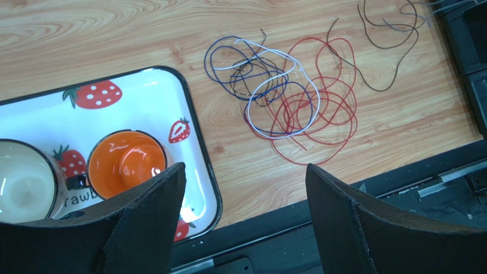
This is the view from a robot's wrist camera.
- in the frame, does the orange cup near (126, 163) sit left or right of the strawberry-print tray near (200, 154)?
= left
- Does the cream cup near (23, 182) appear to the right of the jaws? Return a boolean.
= false
